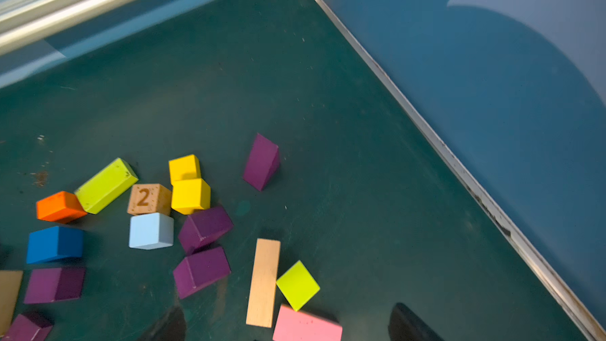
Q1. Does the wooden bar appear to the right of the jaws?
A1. Nope.

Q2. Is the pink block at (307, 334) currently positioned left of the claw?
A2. Nope.

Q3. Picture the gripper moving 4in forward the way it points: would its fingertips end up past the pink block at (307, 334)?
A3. Yep.

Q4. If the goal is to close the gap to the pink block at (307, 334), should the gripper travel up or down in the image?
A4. Down.

